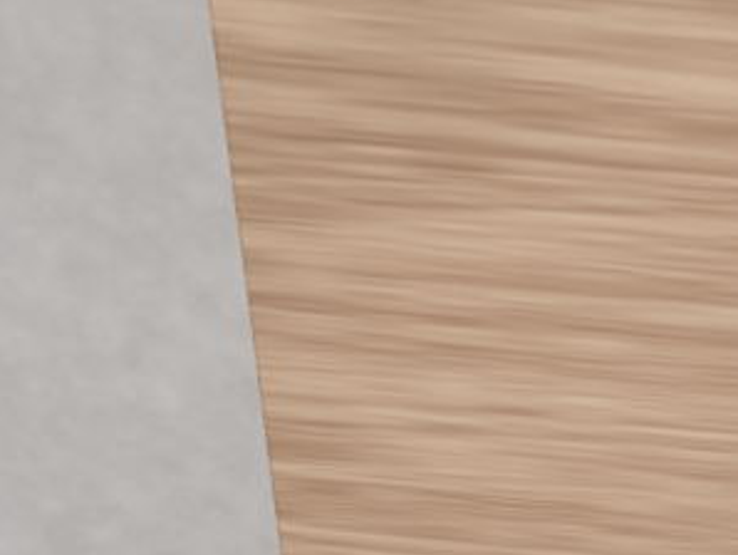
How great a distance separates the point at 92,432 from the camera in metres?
1.321

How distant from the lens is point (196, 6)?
37.11 inches

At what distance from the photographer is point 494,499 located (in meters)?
0.390

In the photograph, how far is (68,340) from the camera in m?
1.231

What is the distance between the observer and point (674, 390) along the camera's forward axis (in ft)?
1.108

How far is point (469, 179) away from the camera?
1.003ft

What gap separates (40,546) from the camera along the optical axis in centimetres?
148.7

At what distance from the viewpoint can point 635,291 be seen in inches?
12.46

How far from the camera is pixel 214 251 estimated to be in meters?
1.107
